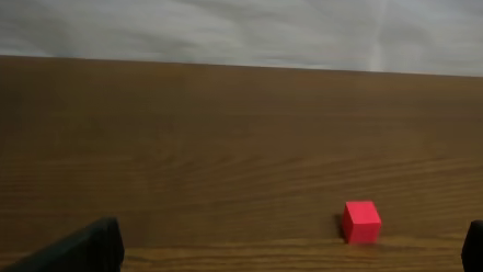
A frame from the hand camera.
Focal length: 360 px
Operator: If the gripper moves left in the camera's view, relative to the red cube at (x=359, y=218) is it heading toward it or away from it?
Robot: away from it
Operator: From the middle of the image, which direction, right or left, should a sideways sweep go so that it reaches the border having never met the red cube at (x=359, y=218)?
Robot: left
